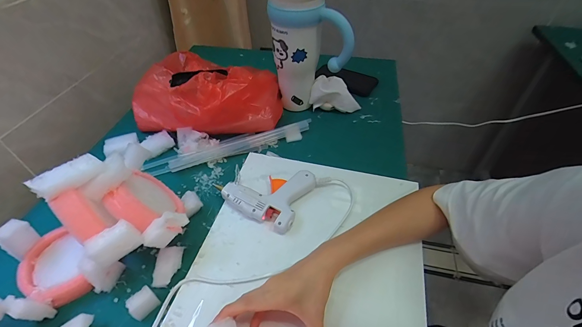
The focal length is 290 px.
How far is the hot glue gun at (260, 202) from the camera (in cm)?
45.7
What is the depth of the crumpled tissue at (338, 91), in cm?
61.7
